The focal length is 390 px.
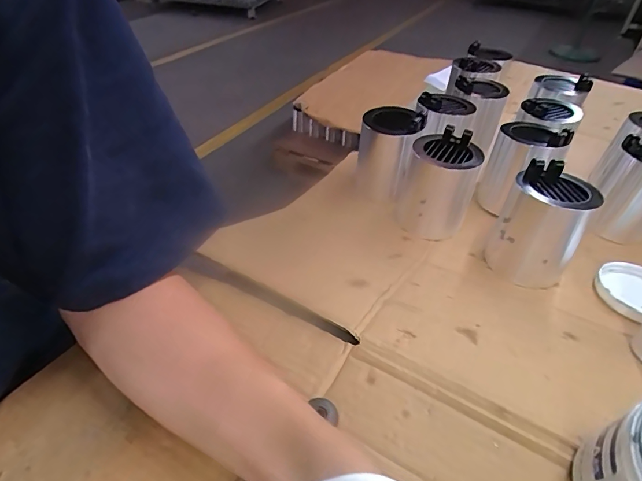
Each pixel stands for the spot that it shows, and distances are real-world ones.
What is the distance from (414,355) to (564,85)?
0.630m

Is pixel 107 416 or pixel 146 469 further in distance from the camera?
pixel 107 416

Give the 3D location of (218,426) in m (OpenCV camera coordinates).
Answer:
(-0.055, 0.100, 0.211)

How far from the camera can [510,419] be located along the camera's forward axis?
10.83 inches

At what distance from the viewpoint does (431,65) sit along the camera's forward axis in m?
2.178

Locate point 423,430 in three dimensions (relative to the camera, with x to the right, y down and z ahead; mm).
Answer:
(71, 133, 275)

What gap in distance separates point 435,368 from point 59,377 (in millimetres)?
292

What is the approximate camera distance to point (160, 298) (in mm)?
270

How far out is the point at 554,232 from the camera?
1.357ft

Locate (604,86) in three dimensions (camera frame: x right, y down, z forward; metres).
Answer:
(0.643, -0.350, 0.894)

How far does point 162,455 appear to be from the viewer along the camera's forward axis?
0.261 meters

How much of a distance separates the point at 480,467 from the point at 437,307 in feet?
0.481

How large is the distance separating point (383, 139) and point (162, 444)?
43.8 cm

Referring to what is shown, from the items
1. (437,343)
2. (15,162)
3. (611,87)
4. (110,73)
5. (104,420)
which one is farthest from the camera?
(611,87)

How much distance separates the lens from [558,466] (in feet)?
0.845

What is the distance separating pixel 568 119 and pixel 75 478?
2.294 feet

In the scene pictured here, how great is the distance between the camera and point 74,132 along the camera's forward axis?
21.4cm

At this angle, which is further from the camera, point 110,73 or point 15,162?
point 110,73

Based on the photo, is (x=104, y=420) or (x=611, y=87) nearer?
(x=104, y=420)

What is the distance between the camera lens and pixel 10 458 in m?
0.262

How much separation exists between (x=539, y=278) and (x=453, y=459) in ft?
0.882

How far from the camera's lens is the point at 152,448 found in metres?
0.264

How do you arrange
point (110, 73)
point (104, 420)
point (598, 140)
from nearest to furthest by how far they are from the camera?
point (110, 73) < point (104, 420) < point (598, 140)
